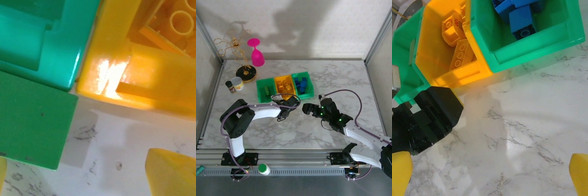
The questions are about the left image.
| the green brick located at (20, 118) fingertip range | 4cm |
